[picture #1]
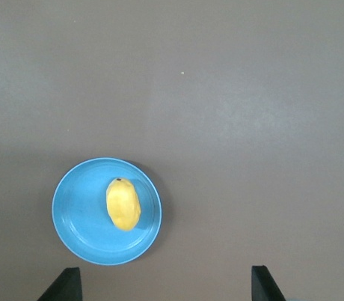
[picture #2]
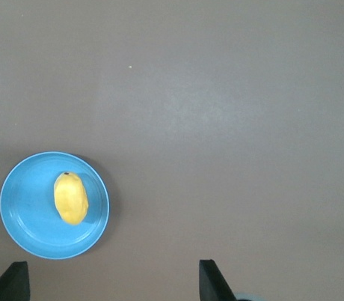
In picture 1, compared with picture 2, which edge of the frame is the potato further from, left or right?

left

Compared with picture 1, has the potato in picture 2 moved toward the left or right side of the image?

left

